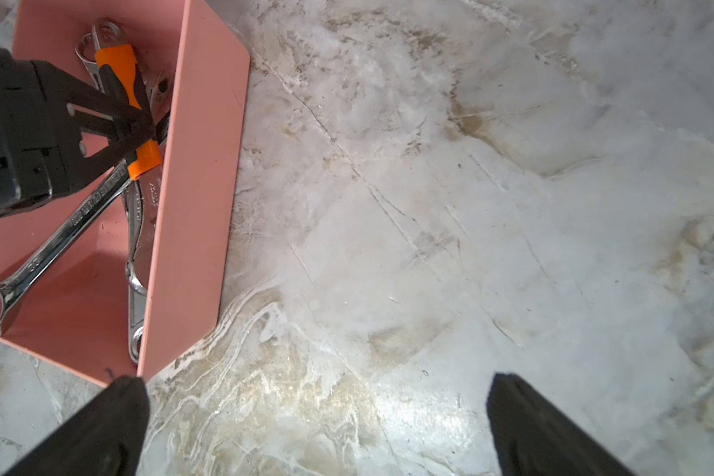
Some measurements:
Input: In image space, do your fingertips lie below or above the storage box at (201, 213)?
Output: Below
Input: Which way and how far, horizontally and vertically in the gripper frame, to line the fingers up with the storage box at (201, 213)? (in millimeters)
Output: Left 82 mm; down 37 mm
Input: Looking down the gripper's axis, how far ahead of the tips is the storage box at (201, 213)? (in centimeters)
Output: 14.9 cm
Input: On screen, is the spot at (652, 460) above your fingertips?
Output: No
